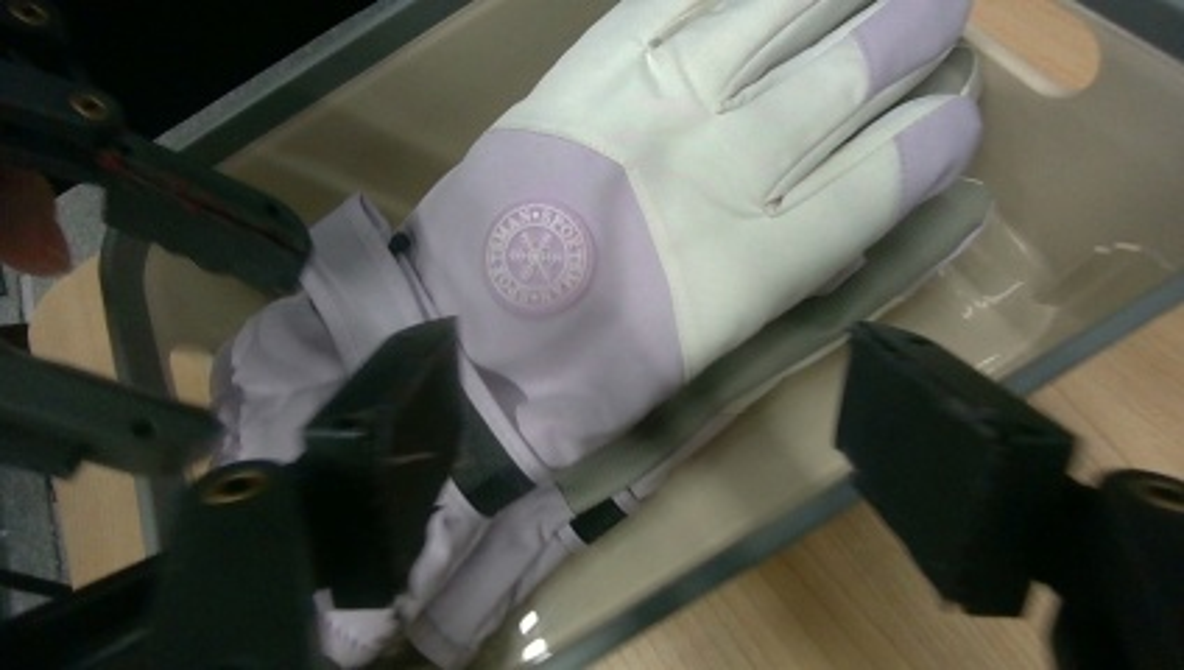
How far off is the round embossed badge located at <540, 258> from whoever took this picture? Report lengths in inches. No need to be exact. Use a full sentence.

Relative to the camera, the round embossed badge located at <540, 258> sits at a depth of 6 in.

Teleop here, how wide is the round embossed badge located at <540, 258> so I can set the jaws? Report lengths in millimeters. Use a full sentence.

The span of the round embossed badge located at <540, 258> from edge to edge is 28 mm.

